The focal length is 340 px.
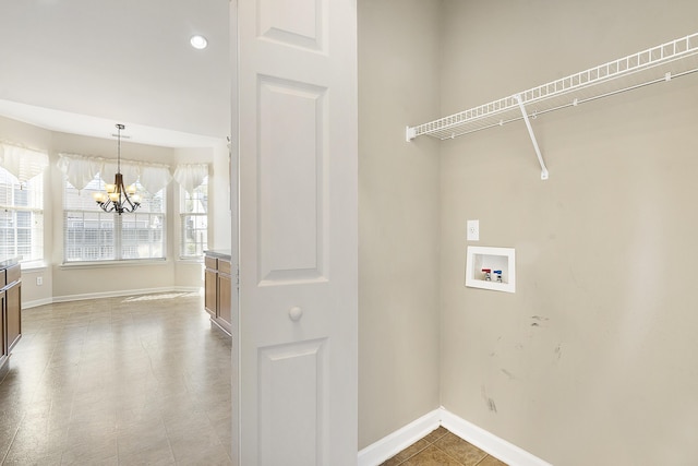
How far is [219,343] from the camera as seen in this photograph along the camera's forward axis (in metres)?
3.86

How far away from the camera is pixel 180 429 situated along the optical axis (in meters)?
2.19

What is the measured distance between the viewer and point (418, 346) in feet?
6.49

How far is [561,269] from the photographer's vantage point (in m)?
1.58

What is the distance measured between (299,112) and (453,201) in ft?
3.76

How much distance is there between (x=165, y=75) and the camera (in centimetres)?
343

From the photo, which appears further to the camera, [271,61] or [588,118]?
[588,118]

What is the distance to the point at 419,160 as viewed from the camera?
196cm

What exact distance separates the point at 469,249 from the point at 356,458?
3.96 feet

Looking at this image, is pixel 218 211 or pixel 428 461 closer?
pixel 428 461

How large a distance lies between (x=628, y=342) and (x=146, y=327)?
4.92m

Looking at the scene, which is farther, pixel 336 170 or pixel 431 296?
pixel 431 296

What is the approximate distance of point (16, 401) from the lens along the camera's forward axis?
2.48m

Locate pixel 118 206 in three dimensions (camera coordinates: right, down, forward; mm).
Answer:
(-4089, -464, 5941)

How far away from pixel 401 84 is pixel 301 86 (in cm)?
83

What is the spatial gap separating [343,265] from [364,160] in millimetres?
632

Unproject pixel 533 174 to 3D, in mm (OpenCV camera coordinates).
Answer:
(923, -294, 1674)

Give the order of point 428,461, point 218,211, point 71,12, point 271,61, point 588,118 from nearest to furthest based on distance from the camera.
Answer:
1. point 271,61
2. point 588,118
3. point 428,461
4. point 71,12
5. point 218,211

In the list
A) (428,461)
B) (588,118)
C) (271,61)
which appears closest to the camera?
(271,61)

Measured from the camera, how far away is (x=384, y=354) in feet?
5.96

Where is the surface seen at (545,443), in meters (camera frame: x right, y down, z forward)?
(0.96, 1.03, 1.64)

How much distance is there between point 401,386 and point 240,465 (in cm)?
99

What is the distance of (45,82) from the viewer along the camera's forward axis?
11.7 feet
